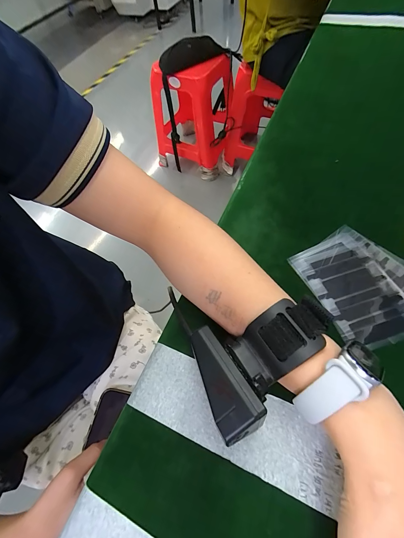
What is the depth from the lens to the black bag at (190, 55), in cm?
99.8
